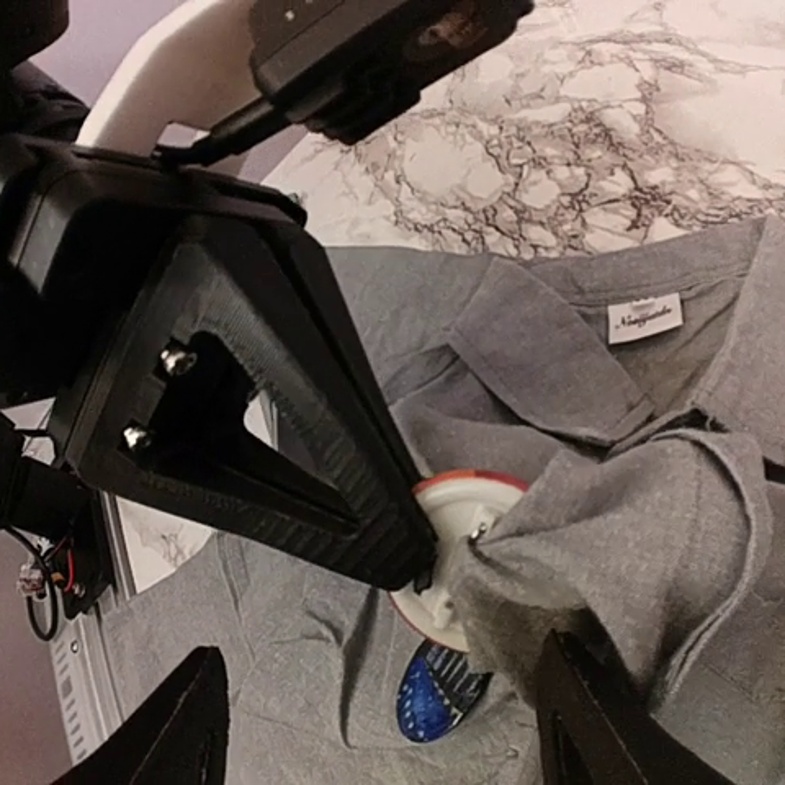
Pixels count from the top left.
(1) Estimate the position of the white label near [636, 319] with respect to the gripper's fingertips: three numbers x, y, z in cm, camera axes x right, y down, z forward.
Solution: [11.0, -8.1, 12.4]
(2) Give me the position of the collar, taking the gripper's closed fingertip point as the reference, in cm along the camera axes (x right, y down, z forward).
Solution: [13.0, -5.3, 5.8]
